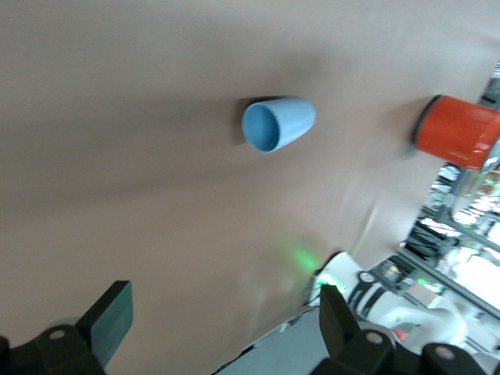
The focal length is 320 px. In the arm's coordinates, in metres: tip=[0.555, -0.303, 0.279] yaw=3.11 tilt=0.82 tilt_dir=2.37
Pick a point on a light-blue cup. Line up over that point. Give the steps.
Light-blue cup: at (266, 133)
Going straight down, the gripper lands at: (75, 125)
Offset right in the picture ≈ 0.259 m
Offset up in the picture ≈ -0.084 m
Picture right, in the arm's axes = (cos(yaw), sin(yaw)) = (cos(3.11), sin(3.11)) = (-1.000, 0.032)
Picture up, in the arm's axes = (-sin(yaw), cos(yaw)) = (-0.032, -1.000)
Move = offset right * picture right + offset up * picture up = 0.259 * (-1.000, 0.032) + (-0.084) * (-0.032, -1.000) = (-0.256, 0.092) m
Goal = tip + move = (0.555, -0.303) + (-0.256, 0.092) = (0.299, -0.211) m
Length of the move = sqrt((-0.256)^2 + 0.092^2) = 0.272 m
Lined up already (within 0.02 m)? 0.272 >= 0.02, so no
